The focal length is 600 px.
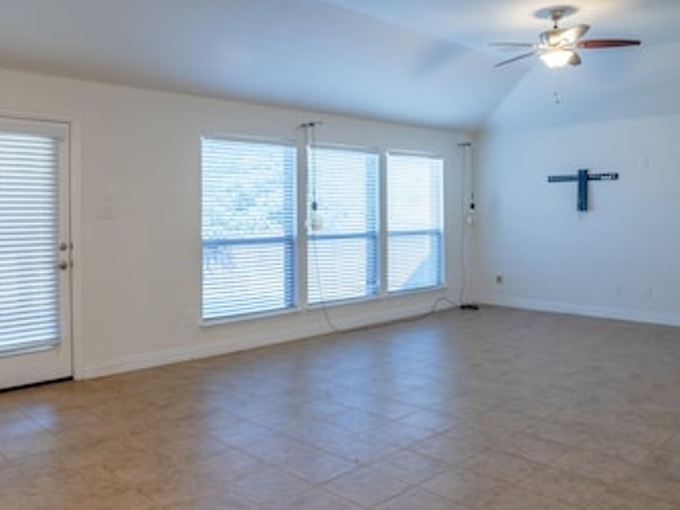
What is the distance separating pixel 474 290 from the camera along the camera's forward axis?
29.1ft

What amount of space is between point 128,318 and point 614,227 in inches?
227

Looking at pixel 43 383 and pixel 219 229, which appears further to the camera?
pixel 219 229

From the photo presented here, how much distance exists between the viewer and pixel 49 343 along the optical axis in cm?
472

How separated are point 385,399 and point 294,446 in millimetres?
1062

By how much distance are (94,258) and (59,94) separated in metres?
1.36

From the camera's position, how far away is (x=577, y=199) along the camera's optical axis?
305 inches

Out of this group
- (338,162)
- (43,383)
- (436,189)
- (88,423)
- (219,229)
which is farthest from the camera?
(436,189)

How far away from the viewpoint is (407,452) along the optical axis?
3.51m

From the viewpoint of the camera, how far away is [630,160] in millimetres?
7301

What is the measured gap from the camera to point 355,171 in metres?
7.04

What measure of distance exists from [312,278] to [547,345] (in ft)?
8.22

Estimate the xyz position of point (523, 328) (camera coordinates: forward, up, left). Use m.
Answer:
(7.00, -0.82, -2.08)

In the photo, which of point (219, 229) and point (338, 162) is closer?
point (219, 229)

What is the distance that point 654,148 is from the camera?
710 centimetres

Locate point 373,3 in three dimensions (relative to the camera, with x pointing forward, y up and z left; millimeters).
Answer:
(4521, 1960, -253)

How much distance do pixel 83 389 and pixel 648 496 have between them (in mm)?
3829

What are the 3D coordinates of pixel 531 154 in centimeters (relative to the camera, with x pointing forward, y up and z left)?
(820, 138, -259)

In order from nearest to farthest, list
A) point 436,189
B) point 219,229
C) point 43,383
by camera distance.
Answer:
1. point 43,383
2. point 219,229
3. point 436,189

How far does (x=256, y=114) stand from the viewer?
5.92m

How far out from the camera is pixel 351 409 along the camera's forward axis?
4225 mm

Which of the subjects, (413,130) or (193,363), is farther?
(413,130)

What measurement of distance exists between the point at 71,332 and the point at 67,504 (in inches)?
88.0
